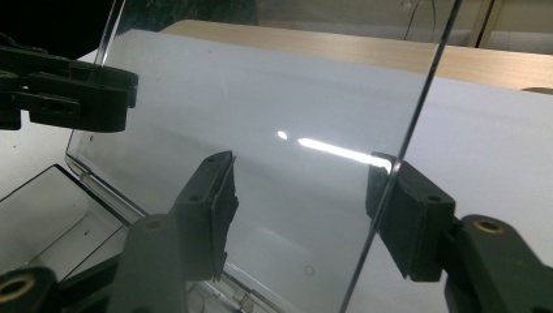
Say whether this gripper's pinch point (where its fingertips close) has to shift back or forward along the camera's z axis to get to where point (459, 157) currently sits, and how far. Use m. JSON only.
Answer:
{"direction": "forward", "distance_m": 0.065}

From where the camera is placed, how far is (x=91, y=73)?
0.168 m

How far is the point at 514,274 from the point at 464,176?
0.139m

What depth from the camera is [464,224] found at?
0.063 metres

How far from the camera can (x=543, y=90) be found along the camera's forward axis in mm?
235

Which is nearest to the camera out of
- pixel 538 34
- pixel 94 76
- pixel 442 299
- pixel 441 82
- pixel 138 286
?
pixel 138 286

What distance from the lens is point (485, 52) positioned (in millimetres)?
293

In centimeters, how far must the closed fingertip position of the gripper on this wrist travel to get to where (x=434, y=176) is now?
10.5

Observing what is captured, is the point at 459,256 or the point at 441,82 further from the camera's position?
the point at 441,82

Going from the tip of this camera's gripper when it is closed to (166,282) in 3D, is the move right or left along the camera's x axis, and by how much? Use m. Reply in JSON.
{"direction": "left", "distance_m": 0.028}

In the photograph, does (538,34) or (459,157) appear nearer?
(459,157)

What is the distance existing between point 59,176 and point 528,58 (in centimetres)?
40.5

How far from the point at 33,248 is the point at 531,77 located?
40.7 cm

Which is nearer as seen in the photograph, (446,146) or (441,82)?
(446,146)

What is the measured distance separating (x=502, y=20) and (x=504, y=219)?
1298 mm

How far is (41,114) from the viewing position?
11.3 cm

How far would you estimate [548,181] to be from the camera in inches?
6.13

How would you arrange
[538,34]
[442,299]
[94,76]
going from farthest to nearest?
[538,34]
[94,76]
[442,299]

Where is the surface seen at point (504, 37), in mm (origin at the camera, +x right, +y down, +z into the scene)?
(887, -463, 1094)

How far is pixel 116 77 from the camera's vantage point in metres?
0.172

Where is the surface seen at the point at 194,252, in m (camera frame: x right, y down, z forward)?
(-0.019, 0.023, 0.067)

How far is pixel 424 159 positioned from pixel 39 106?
20.1 centimetres

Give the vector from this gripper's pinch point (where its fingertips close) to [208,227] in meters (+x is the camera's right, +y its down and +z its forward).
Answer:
(-0.025, 0.010, -0.045)

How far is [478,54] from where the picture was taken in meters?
0.293

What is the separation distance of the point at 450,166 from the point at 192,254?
16.7 centimetres

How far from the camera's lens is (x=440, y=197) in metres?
0.069

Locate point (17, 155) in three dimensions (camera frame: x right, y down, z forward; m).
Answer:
(-0.241, 0.000, 0.262)
